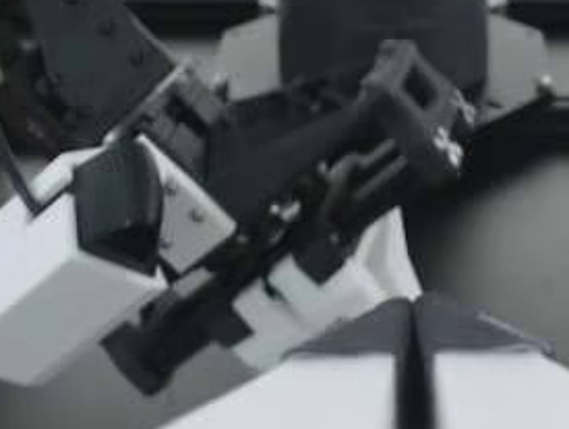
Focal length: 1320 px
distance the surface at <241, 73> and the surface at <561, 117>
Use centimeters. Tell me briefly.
I get 19.0 centimetres.
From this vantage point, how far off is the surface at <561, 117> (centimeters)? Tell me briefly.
Close to 75.3 centimetres.
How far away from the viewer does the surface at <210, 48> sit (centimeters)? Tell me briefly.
About 88.2 centimetres from the camera.
